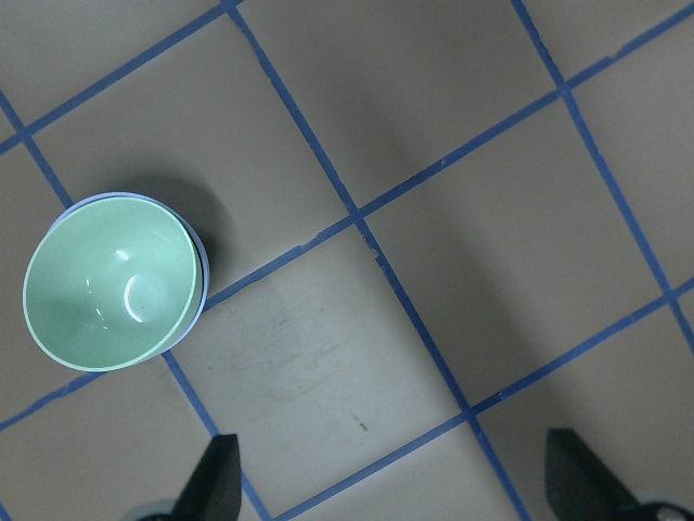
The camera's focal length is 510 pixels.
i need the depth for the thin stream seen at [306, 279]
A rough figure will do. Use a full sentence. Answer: I don't see any thin stream in this image.
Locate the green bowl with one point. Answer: [108, 288]
